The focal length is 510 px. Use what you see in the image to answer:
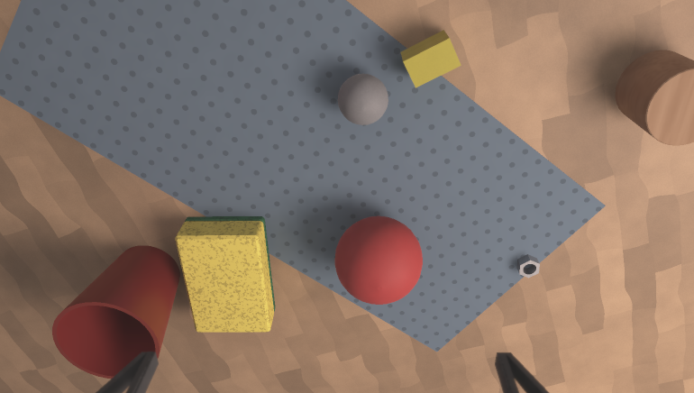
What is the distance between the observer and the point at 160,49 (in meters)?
0.35

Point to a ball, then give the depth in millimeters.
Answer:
(362, 99), 327 millimeters

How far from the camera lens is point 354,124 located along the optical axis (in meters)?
0.37

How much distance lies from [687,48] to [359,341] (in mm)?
348

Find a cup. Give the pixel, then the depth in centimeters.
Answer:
[114,330], 41.4 centimeters

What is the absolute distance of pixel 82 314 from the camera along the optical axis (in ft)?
1.29

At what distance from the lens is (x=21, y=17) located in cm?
34.1

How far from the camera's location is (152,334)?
14.35 inches

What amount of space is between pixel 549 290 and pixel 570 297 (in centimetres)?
2.1

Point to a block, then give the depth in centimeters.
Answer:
[430,59], 32.1 centimeters

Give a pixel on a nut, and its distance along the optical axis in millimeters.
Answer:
(528,270), 426 millimeters

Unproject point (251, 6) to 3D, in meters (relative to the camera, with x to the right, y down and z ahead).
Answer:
(-0.062, -0.124, 0.333)

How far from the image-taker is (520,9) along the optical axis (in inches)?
12.96

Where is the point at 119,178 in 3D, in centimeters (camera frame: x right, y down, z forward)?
(-17.6, -1.4, 39.9)

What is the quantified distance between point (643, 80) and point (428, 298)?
0.781ft

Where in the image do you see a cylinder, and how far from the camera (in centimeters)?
[673,96], 30.8 centimeters

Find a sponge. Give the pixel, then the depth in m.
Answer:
(227, 273), 0.402 m

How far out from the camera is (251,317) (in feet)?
1.39

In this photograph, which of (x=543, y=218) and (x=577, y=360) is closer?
(x=543, y=218)

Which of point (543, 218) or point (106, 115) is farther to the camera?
point (543, 218)

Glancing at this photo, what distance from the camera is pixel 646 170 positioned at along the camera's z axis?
15.07 inches

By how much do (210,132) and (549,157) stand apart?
0.25 meters
